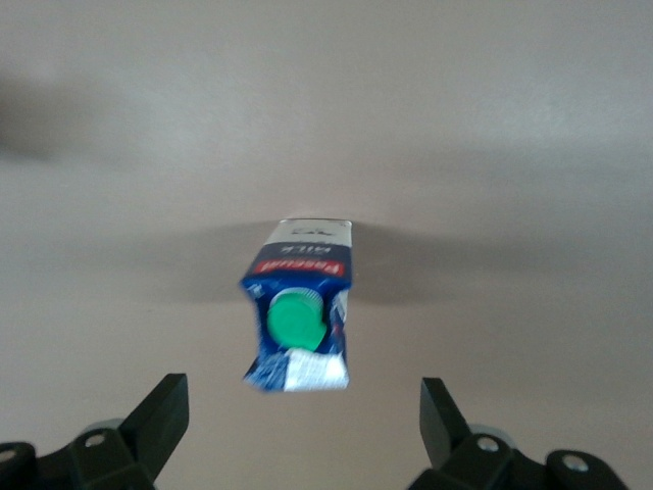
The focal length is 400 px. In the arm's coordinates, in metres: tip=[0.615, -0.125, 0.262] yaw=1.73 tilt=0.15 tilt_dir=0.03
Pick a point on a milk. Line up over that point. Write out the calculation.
Milk: pixel (298, 317)
Where the gripper would land: (313, 332)
Gap right in the image ≈ -0.009 m
Gap up in the image ≈ 0.008 m
Image right, in the arm's axes = (cos(yaw), sin(yaw)) = (cos(1.73), sin(1.73)) = (-0.159, 0.987)
Image up, in the arm's axes = (-sin(yaw), cos(yaw)) = (-0.987, -0.159)
Move = gap right · image right + gap up · image up = -0.009 · (-0.159, 0.987) + 0.008 · (-0.987, -0.159) = (-0.006, -0.010) m
Goal = tip + move = (0.615, -0.125) + (-0.006, -0.010) = (0.609, -0.135) m
Length of the move = √((-0.006)² + (-0.010)²) = 0.012 m
Lined up before moving (within 0.02 m)? 0.012 < 0.02, so yes
